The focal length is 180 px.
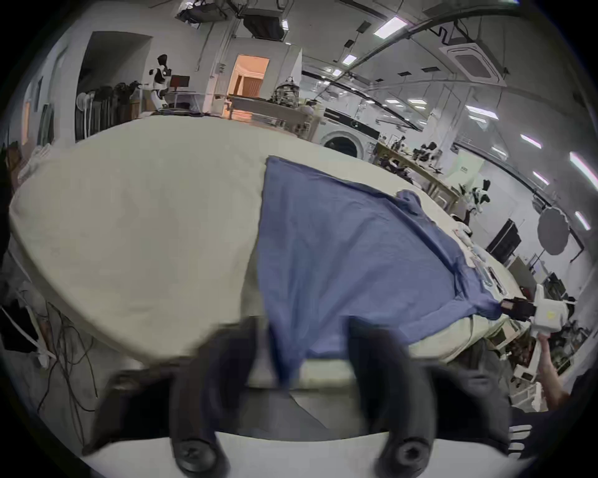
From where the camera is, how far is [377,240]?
0.330 meters

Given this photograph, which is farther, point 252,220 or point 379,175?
point 379,175

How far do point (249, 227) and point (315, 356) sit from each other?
18.5 cm

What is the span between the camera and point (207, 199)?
10.23 inches

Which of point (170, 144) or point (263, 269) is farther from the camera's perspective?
point (170, 144)

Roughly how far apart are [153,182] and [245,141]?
0.403 m

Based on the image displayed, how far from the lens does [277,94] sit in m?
1.356

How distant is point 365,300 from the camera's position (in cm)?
22.1

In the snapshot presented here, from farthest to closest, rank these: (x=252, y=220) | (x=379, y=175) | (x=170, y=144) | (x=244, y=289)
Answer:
(x=379, y=175), (x=170, y=144), (x=252, y=220), (x=244, y=289)

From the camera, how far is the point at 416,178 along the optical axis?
3915 millimetres

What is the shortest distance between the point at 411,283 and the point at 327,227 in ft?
0.613

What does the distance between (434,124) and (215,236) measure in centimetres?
789.7

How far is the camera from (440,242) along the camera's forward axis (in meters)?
0.442

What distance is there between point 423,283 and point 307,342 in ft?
0.873

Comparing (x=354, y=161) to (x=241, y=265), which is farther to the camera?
(x=354, y=161)

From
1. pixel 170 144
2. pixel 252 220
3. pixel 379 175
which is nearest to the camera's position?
pixel 252 220

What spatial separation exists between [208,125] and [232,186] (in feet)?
1.979

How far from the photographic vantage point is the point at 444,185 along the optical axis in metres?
1.684

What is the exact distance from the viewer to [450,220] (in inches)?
34.36

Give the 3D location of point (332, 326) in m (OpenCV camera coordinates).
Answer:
(0.037, 0.098, 0.181)

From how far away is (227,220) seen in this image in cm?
24.1

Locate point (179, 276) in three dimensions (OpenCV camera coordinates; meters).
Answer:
(-0.129, 0.040, 0.160)

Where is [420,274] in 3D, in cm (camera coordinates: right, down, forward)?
(24.5, 7.1, 30.3)
